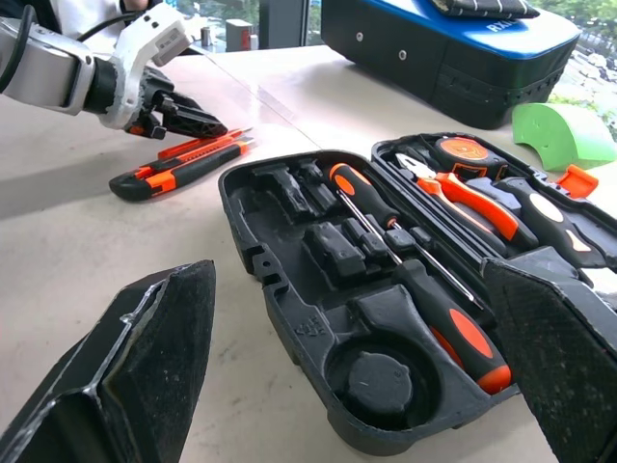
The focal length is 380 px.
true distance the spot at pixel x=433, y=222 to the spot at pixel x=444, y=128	9.8 in
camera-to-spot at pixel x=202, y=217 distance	12.2 in
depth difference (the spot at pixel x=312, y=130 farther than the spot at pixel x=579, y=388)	14.8 in
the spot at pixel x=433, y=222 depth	11.0 in
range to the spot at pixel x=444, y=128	18.8 in
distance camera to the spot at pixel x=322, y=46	28.3 in
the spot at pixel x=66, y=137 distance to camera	15.7 in
